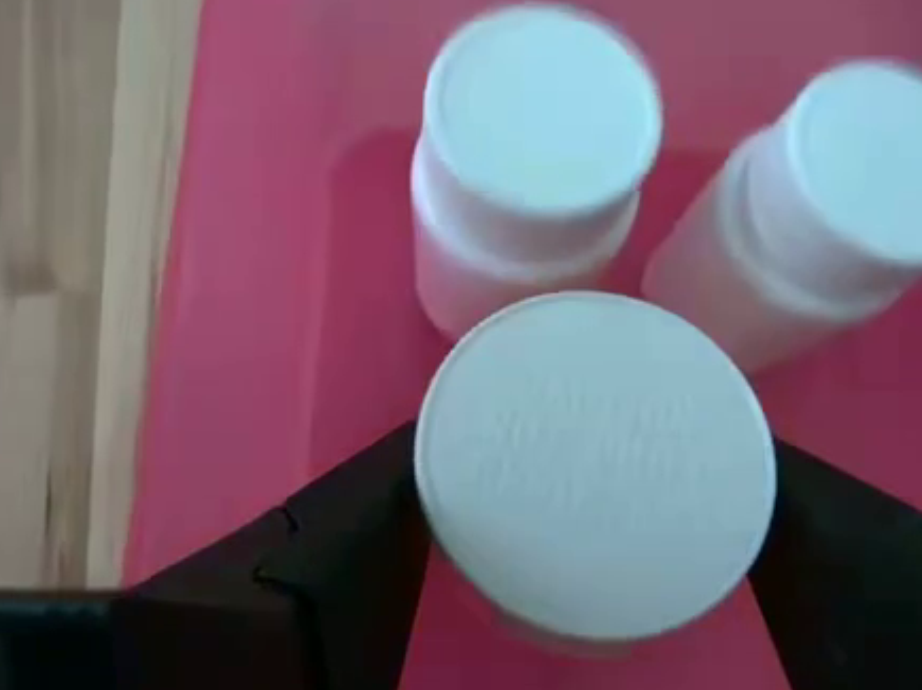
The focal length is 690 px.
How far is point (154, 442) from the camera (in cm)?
15.3
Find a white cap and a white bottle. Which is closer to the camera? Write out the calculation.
White cap: pixel (598, 453), depth ≈ 8.1 cm
White bottle: pixel (848, 200), depth ≈ 11.0 cm
Depths: 8.1 < 11.0
Answer: white cap
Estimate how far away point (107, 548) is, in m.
0.15
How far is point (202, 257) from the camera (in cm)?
16.6
